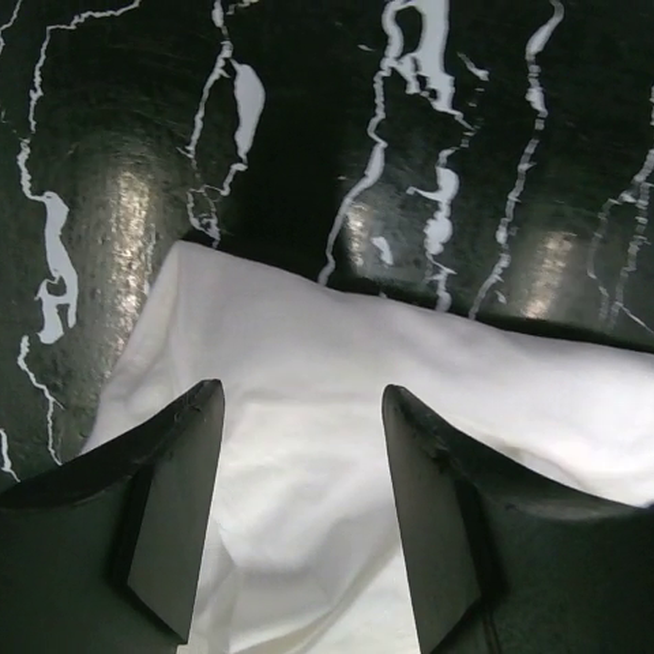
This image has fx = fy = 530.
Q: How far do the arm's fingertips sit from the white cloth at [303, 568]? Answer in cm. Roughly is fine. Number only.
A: 10
